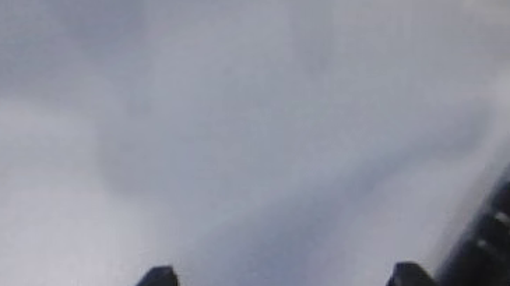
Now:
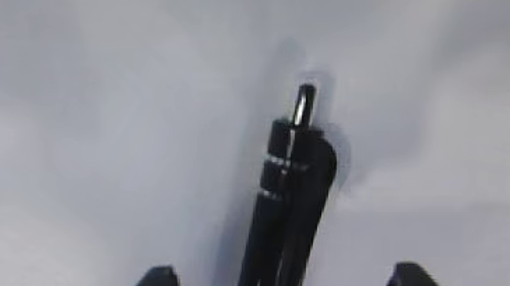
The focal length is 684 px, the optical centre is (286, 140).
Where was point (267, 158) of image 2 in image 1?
[492, 211]
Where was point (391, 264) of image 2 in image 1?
out of view
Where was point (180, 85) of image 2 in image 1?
[444, 124]
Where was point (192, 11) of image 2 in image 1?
[479, 63]
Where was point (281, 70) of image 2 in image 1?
out of view
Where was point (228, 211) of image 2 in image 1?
[438, 247]
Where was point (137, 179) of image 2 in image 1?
[375, 193]
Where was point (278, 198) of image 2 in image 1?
[495, 254]
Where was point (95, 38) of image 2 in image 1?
[391, 58]
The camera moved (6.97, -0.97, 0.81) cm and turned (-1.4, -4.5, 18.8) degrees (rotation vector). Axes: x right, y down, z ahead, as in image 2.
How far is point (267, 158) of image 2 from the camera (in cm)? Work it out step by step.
In image 1: (492, 211)
Lens distortion: small
With the camera's turn undone = (492, 211) rotated by (1.4, 4.5, -18.8) degrees = (561, 115)
Shift in x = 561 - 267 = 294 px
Pixels from centre = 561 - 286 = 275 px
Depth = (focal length * move right - pixels from centre * move ahead) / shift = (684 * 6.97 - 275 * 0.81) / 294 = (4767.48 - 222.75) / 294 = 4544.73 / 294 = 15.5 cm
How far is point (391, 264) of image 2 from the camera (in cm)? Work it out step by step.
In image 1: out of view, so can't triangulate
Estimated depth ≈ 16.5 cm
